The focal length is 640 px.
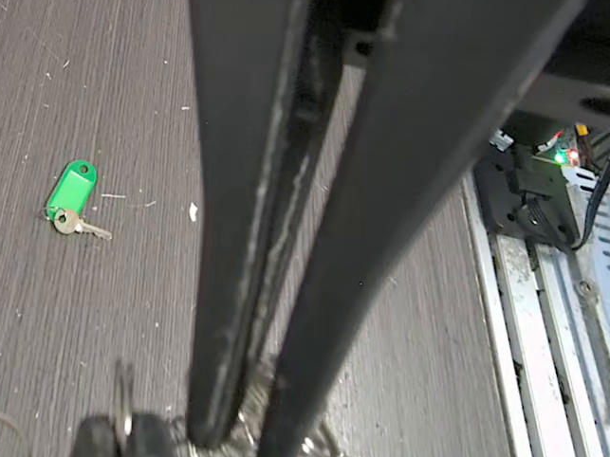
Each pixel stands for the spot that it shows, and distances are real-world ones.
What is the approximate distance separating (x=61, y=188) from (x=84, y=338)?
9.5 centimetres

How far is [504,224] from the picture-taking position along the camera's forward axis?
0.542 m

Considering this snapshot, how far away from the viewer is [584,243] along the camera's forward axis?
561 mm

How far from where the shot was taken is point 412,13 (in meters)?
0.083

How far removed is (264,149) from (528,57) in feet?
0.107

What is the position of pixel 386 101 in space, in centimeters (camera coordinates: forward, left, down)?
(8.6, -1.0, -1.5)

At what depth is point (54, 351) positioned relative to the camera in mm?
374

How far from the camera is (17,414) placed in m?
0.353

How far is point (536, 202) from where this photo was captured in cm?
55.9

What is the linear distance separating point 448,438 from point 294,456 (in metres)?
0.382

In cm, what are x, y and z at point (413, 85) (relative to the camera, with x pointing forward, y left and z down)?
(8.5, -1.3, -1.7)

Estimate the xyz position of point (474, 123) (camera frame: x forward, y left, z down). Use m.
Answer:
(0.086, -0.019, -0.013)

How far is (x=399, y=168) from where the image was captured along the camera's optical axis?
87 mm

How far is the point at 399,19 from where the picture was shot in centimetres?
8.3

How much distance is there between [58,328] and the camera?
1.245ft

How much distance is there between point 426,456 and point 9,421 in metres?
0.250
